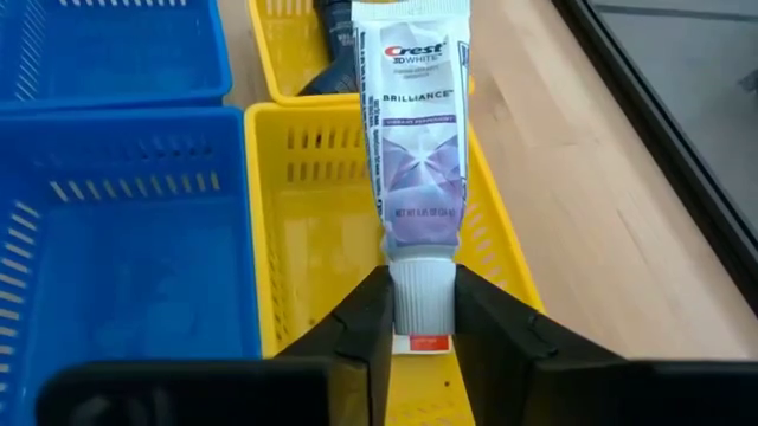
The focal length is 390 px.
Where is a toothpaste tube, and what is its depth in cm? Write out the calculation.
Pixel: (411, 31)
Edges: (370, 168), (466, 168)
Span in the image = 466 - 370 = 96 px
True span ≈ 2.5 cm
Distance from the camera = focal length × true span / span in the image = 390 × 2.5 / 96 = 10.2 cm
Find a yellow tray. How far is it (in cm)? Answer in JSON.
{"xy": [316, 228], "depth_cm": 21.7}
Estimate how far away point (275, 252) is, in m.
0.20
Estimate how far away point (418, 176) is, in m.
0.10
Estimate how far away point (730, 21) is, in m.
2.31
